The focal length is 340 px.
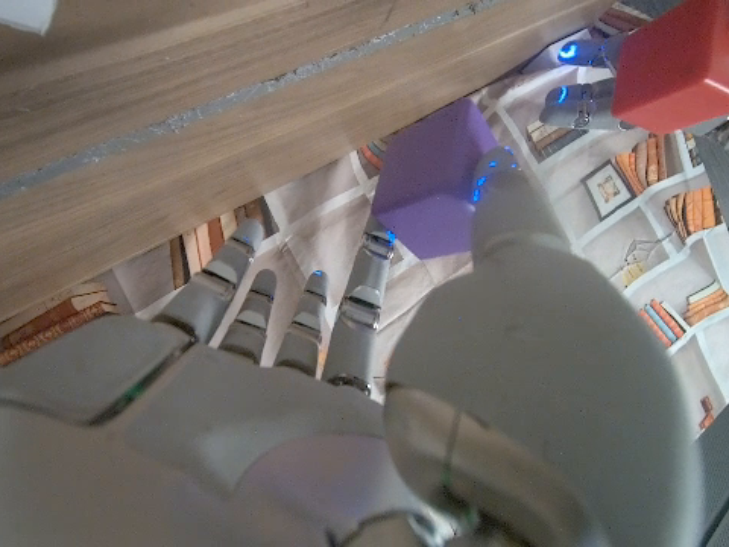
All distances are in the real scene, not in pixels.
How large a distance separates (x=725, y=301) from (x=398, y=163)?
1019 millimetres

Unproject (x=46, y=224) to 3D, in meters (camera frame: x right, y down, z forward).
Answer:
(-0.280, -0.040, 0.277)

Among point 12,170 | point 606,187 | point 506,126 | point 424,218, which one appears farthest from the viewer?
point 606,187

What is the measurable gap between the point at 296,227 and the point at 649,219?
2.508 feet

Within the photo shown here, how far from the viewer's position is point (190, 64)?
8.84 inches

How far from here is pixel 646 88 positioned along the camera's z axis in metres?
0.186

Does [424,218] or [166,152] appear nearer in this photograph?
[424,218]

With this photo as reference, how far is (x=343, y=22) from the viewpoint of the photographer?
11.17 inches

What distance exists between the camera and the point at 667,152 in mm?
815

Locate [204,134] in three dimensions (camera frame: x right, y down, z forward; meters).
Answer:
(-0.147, -0.117, 0.302)

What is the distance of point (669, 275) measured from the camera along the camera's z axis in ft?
2.584

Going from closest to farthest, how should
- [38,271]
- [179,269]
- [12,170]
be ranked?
[12,170] < [38,271] < [179,269]

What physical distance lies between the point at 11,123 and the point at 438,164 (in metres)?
0.241

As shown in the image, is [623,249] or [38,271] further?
[623,249]

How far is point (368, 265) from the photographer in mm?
146

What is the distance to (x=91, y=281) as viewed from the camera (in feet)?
1.441

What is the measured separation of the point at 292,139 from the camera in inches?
16.48

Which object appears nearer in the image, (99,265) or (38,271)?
(38,271)

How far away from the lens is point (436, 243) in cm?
14.5

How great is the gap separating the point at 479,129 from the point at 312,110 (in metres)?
0.294

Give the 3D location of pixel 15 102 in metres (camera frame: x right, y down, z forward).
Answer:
(-0.192, -0.087, 0.175)

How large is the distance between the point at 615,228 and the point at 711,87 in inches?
27.47

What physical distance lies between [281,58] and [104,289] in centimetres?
38.5
